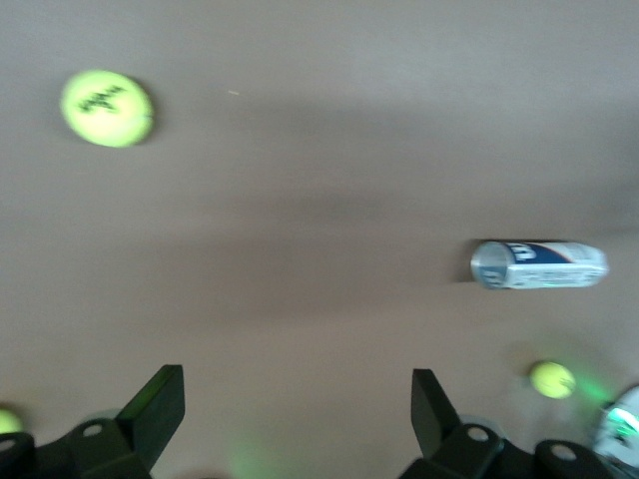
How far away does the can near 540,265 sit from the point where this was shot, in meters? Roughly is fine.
About 0.58m
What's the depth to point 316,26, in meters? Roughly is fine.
About 0.42m
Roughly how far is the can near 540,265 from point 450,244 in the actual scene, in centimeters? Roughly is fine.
About 13cm
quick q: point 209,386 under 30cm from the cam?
No
